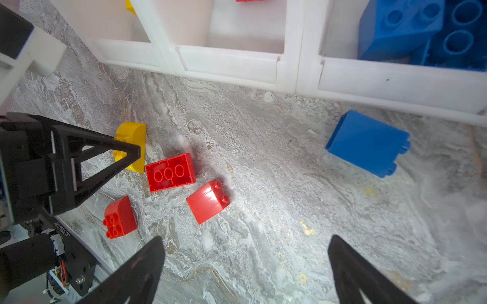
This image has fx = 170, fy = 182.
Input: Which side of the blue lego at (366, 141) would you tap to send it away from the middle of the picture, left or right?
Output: Left.
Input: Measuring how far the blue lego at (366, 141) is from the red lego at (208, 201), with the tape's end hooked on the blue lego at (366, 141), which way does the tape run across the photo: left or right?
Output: Left.
